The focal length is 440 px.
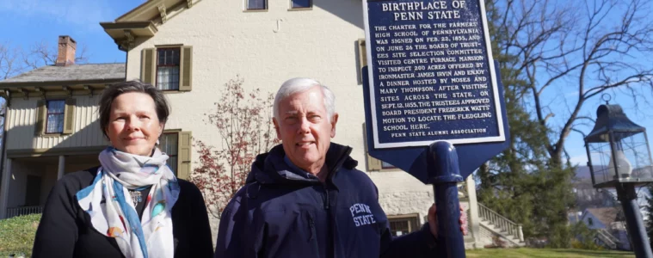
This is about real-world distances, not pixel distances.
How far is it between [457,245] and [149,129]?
6.38 ft

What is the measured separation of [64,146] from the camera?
16.0 m

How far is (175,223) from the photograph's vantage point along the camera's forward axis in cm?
250

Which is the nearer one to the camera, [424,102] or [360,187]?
[360,187]

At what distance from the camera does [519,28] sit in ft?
83.8

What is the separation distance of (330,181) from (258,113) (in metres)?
10.3

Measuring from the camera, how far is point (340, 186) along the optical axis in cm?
233

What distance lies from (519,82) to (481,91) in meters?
20.9

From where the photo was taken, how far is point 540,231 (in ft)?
66.2

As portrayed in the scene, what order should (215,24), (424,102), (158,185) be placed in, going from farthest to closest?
(215,24)
(424,102)
(158,185)

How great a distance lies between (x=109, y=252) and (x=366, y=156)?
11211 mm

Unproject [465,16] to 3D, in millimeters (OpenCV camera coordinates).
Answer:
(1142, -920, 3635)

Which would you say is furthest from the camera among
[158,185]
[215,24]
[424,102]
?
[215,24]

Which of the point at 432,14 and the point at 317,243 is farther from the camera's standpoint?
the point at 432,14

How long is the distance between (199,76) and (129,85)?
36.9 ft

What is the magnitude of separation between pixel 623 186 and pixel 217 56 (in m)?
11.1

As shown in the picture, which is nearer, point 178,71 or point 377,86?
point 377,86

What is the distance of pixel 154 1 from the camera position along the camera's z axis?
521 inches

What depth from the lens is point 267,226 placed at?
6.86 feet

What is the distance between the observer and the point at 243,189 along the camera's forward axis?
2.25m

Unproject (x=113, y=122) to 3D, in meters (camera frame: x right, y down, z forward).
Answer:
(-1.19, -0.04, 2.48)

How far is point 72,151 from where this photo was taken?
15.9 m

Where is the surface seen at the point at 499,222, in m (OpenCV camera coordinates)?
(6.35, 3.43, 16.28)
